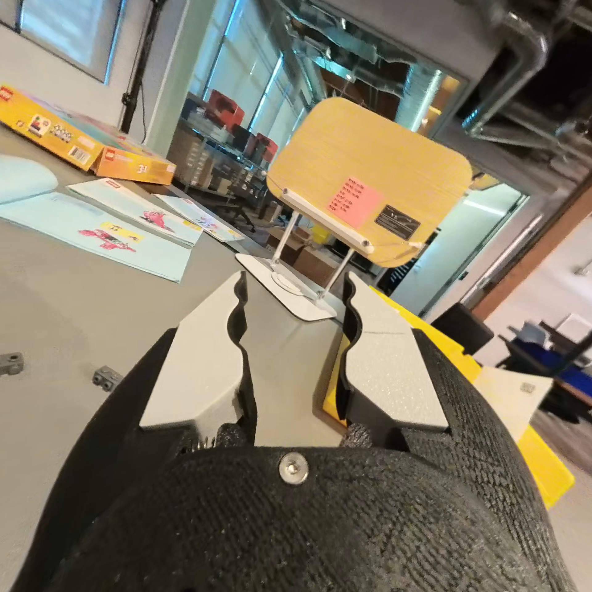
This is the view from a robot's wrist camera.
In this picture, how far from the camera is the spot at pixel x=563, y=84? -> about 2424mm
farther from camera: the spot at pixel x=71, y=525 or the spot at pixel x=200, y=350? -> the spot at pixel x=200, y=350
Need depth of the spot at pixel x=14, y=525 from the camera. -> about 109mm
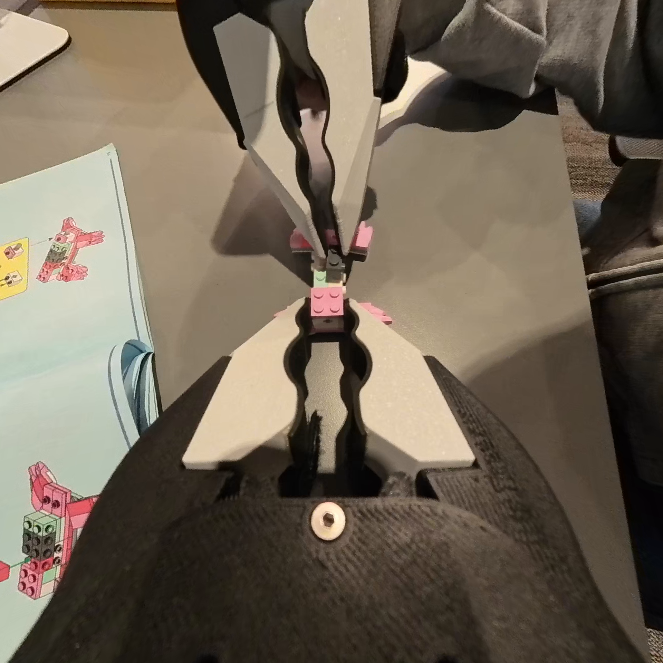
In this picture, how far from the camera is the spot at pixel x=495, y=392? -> about 146mm
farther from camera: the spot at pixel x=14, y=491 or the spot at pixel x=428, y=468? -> the spot at pixel x=14, y=491
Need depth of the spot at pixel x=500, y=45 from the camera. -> about 184mm
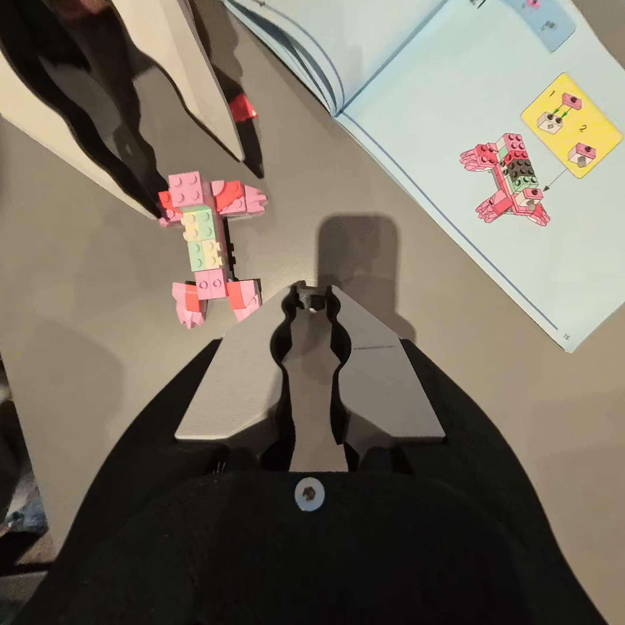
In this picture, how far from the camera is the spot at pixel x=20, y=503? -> about 272mm
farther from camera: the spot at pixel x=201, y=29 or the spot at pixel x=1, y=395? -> the spot at pixel x=1, y=395
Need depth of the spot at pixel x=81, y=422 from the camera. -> about 176mm
